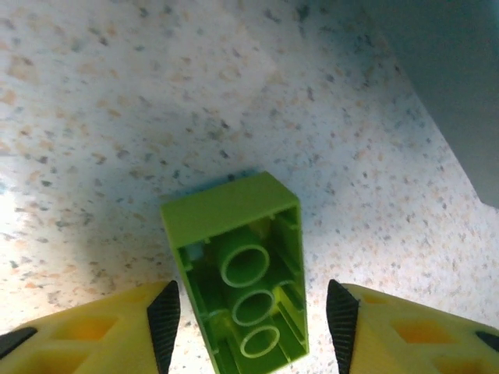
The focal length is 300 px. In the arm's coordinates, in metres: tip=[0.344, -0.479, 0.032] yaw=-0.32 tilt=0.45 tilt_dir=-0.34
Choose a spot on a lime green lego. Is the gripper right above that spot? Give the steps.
Lime green lego: pixel (238, 273)
Going straight down, the gripper lands at: (253, 298)
Error right in the picture ≈ -0.006 m
Error up in the picture ≈ 0.016 m
Picture right, in the arm's axes = (cos(yaw), sin(yaw)) = (cos(-0.32), sin(-0.32)) = (0.949, -0.315)
Picture up, in the arm's axes = (-sin(yaw), cos(yaw)) = (0.315, 0.949)
Move = error right · picture right + error up · picture up = -0.006 · (0.949, -0.315) + 0.016 · (0.315, 0.949) = (-0.001, 0.017) m
Goal = tip + move = (0.344, -0.479) + (-0.001, 0.017) = (0.343, -0.462) m
Distance to move = √((-0.001)² + 0.017²) = 0.017 m
Lined up (within 0.02 m)? 0.017 < 0.02, so yes
